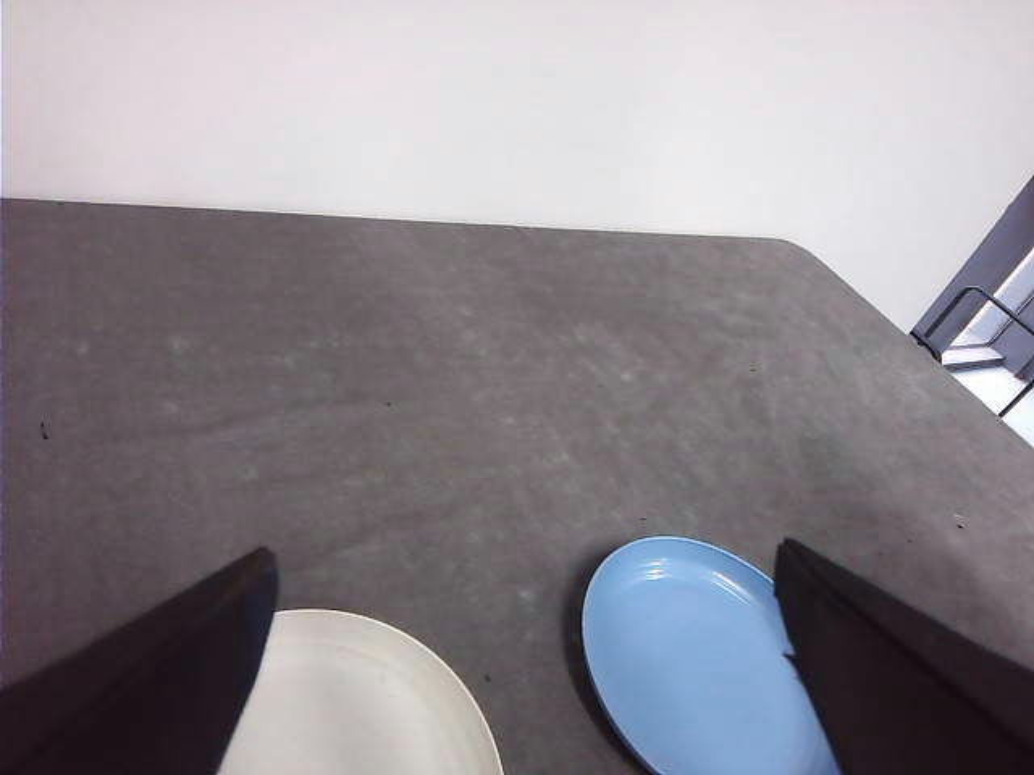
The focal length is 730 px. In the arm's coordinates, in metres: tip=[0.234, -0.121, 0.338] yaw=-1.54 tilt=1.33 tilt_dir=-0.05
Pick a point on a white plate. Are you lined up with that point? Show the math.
White plate: pixel (364, 711)
Going straight down, the gripper lands: below the image
Error right in the image ≈ -0.004 m
Error up in the image ≈ 0.153 m
Image right, in the arm's axes = (cos(yaw), sin(yaw)) = (cos(-1.54), sin(-1.54)) = (0.031, -1.000)
Image up, in the arm's axes = (-sin(yaw), cos(yaw)) = (1.000, 0.031)
Move = error right × image right + error up × image up = -0.004 × (0.031, -1.000) + 0.153 × (1.000, 0.031) = (0.153, 0.009) m
Goal = tip + move = (0.234, -0.121) + (0.153, 0.009) = (0.387, -0.112) m
Distance to move = √(0.153² + 0.009²) = 0.153 m
Lined up (within 0.02 m)? 0.153 ≥ 0.02, so no
